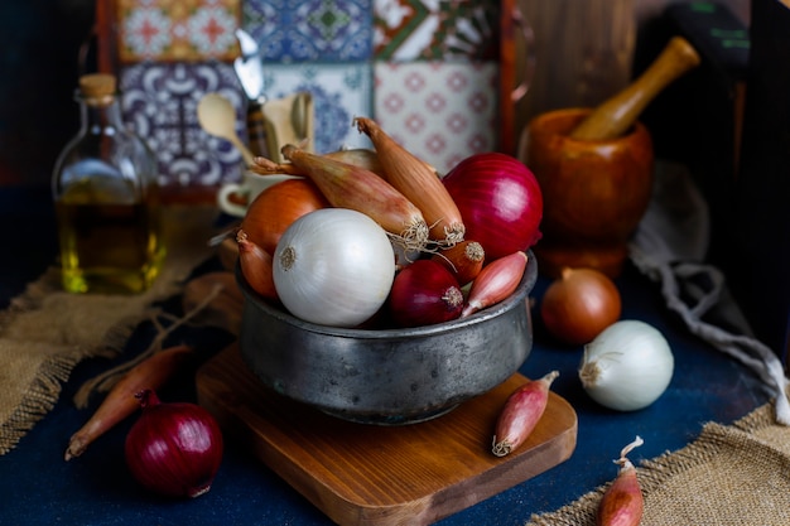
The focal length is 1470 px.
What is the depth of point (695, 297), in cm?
129.5
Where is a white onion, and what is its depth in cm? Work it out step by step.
Location: (333, 268)
Opposite edges: (274, 281), (393, 254)
Size in pixels = sqrt((393 - 274)^2 + (281 - 254)^2) = 122 px
Actual size ≈ 8.0 cm
Depth = focal length * actual size / size in pixels = 1470 * 8.0 / 122 = 96.4 cm
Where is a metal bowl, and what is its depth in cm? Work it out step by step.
Location: (388, 358)
Opposite edges: (249, 363), (529, 351)
Size in pixels = sqrt((529 - 249)^2 + (363 - 351)^2) = 280 px
Actual size ≈ 18.9 cm
Depth = focal length * actual size / size in pixels = 1470 * 18.9 / 280 = 99.2 cm
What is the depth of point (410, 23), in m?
1.47
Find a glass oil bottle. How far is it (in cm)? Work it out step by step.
Location: (107, 199)
Opposite edges: (97, 73), (115, 293)
Size in pixels = sqrt((115 - 97)^2 + (293 - 73)^2) = 221 px
Actual size ≈ 19.4 cm
Depth = focal length * actual size / size in pixels = 1470 * 19.4 / 221 = 129.0 cm
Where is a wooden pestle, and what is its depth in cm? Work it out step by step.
Location: (637, 93)
Opposite edges: (579, 139), (692, 46)
Size in pixels = sqrt((692 - 579)^2 + (139 - 46)^2) = 146 px
Actual size ≈ 13.2 cm
Depth = focal length * actual size / size in pixels = 1470 * 13.2 / 146 = 132.9 cm
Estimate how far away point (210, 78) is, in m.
1.47
